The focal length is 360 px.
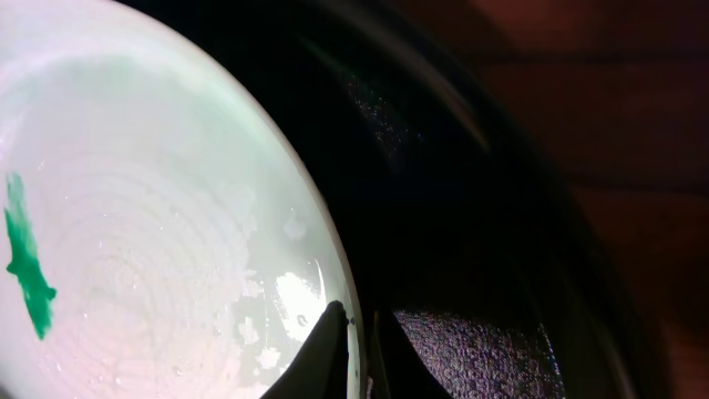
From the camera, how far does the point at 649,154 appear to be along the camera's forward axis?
8.5cm

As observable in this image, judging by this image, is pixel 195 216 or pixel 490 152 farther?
pixel 195 216

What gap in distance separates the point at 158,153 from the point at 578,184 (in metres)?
0.122

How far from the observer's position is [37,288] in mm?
138

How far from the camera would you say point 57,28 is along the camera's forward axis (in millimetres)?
115

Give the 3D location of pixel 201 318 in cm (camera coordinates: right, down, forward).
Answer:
(-5.1, 4.1, 12.2)

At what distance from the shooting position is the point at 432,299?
0.101 meters

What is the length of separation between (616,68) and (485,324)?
7.2cm

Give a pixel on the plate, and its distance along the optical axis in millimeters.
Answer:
(155, 222), 119 millimeters

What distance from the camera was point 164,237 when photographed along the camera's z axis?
120 millimetres

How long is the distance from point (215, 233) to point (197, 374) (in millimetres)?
53

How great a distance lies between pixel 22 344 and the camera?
0.483 ft

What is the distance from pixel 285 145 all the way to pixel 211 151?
26 millimetres

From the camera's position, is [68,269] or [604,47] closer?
[604,47]

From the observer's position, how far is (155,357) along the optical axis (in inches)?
5.10

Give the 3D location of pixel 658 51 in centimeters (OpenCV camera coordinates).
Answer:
(7.1, -3.4, 8.2)

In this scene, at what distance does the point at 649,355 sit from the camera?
0.298ft

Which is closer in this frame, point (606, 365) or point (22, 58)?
point (606, 365)
